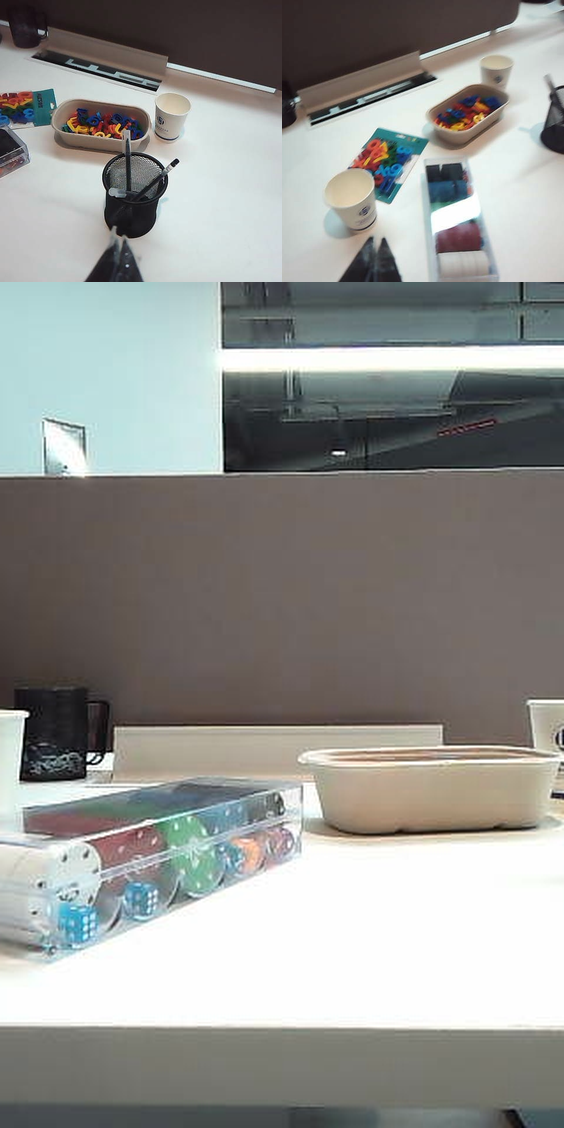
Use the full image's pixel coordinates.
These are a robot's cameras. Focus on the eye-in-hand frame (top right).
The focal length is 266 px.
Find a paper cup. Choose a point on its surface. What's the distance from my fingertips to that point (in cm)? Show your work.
Where the fingertips would meet: at (376, 248), depth: about 9.5 cm
Paper cup: at (351, 198), depth: about 44.6 cm
Forward = object depth - fingertip depth = 44.6 - 9.5 = 35.1 cm
Right of the fingertips: about -7.5 cm
Down from the fingertips: about 5.7 cm
Straight-line distance = sqrt(forward^2 + right^2 + down^2) = sqrt(35.1^2 + (-7.5)^2 + 5.7^2) = 36.3 cm
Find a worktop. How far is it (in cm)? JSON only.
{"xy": [286, 235], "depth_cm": 44.1}
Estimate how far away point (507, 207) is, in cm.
42.8
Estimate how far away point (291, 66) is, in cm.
68.6
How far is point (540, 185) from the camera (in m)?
0.451
